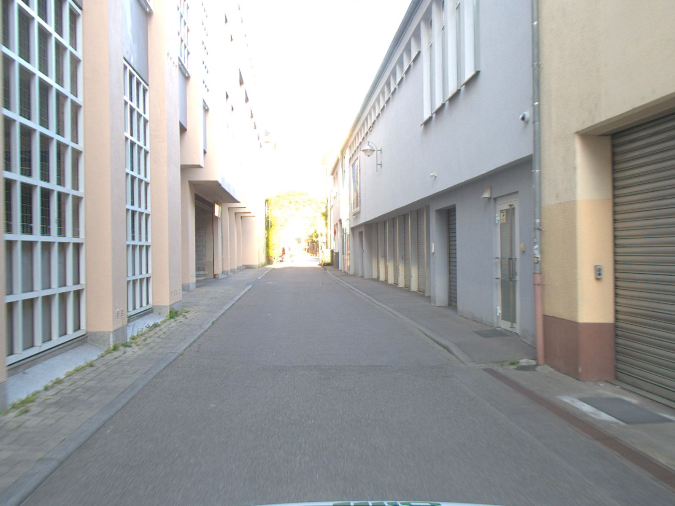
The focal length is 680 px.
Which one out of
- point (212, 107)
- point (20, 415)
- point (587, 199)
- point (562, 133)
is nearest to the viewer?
point (20, 415)

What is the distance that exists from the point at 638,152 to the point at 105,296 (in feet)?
23.5

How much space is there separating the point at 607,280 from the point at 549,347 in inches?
55.3

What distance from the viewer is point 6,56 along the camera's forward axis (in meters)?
6.90

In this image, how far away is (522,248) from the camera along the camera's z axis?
1081 centimetres

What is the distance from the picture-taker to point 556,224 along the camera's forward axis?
28.9 feet

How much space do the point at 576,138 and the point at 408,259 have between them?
17.4m

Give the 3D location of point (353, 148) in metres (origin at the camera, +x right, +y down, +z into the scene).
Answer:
(0.88, -5.55, 37.81)

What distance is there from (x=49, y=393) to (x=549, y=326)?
6.18m

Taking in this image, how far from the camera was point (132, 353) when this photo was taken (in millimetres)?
9488

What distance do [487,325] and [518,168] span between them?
9.88 ft

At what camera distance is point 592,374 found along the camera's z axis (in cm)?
808

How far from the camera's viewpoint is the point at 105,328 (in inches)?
379

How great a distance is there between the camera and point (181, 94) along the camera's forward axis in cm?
1787

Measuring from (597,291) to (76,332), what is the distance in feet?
21.9

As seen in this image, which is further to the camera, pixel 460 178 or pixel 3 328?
pixel 460 178

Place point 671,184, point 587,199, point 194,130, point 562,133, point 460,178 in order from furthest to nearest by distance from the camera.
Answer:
point 194,130 > point 460,178 > point 562,133 > point 587,199 > point 671,184

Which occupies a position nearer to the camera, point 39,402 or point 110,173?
point 39,402

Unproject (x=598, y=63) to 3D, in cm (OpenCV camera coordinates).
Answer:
(292, -202, 758)

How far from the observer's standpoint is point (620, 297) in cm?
770

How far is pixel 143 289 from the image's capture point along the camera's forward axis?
522 inches

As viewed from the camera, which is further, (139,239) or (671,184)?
(139,239)

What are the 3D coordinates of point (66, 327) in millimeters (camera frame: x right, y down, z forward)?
(-3504, 915, 8877)
